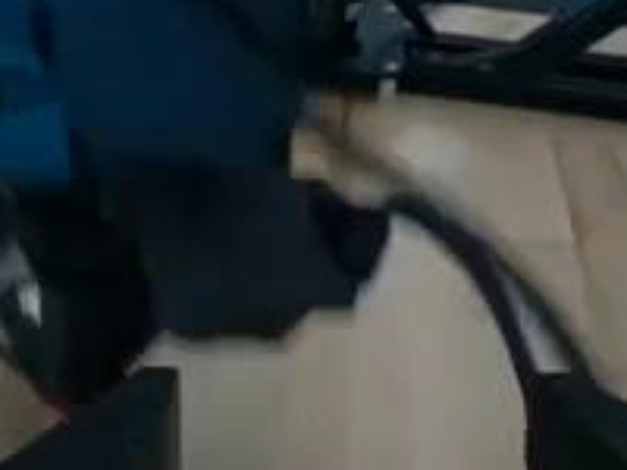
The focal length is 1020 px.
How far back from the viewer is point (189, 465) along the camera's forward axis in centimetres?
41.5

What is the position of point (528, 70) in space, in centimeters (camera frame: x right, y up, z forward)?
(15.5, 11.9, 74.4)

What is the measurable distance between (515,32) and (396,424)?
473 millimetres

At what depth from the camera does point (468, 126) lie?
27.70 inches

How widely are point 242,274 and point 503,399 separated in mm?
216

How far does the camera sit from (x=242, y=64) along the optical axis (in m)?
0.241

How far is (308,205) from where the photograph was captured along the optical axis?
12.22 inches

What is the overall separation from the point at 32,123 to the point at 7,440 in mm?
172

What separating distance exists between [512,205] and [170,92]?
0.411 m

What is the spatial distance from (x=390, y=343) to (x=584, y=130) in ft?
0.977

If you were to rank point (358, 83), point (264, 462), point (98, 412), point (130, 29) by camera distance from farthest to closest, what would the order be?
point (358, 83)
point (264, 462)
point (130, 29)
point (98, 412)

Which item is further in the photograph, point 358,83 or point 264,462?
point 358,83

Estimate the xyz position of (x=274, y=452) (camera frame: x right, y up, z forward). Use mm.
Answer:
(-17, -92, 427)

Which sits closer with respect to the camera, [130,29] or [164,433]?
[164,433]

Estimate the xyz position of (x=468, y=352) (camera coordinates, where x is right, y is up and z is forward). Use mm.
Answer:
(75, -57, 498)

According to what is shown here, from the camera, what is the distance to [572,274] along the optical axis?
568 mm

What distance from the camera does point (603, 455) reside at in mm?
87

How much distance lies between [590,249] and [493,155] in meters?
0.109

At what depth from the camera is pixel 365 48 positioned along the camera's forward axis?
73.2 centimetres

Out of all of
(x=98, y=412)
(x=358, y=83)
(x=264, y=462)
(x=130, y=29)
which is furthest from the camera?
(x=358, y=83)

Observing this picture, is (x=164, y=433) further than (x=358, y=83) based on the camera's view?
No

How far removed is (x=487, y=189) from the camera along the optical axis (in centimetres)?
63.5

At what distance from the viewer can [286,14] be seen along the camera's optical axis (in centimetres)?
24.4
